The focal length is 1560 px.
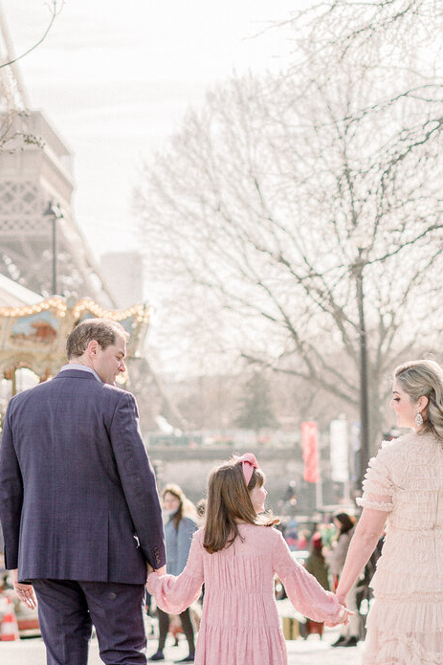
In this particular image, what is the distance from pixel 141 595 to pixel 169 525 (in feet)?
27.2

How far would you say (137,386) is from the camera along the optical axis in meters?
48.3

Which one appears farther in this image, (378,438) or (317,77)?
(378,438)

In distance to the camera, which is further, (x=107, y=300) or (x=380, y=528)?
(x=107, y=300)

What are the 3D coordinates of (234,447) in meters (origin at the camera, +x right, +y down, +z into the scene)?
(0.57, 4.93, 67.45)

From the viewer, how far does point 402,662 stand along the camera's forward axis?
5.91 metres

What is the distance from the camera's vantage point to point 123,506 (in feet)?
19.5

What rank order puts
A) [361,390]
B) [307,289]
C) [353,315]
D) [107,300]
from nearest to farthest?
[307,289] < [361,390] < [353,315] < [107,300]

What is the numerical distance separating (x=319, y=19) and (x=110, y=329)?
766 cm

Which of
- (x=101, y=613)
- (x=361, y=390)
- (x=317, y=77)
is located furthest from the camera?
(x=361, y=390)

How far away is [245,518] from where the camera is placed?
619 centimetres

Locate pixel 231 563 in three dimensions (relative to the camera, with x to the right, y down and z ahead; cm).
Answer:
(4, 90, 613)

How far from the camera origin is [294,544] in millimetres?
31545

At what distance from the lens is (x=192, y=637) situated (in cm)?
1458

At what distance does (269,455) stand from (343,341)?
39.8 metres

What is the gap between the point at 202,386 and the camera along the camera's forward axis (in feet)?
232

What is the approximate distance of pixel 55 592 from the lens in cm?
588

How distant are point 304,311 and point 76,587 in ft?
30.6

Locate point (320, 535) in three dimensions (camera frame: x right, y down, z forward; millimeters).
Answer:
(1480, 3055, 23735)

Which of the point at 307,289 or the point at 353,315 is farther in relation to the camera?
the point at 353,315

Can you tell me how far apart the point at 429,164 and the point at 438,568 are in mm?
7755

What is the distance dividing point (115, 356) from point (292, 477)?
2752 inches

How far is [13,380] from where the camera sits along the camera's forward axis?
26.1 metres
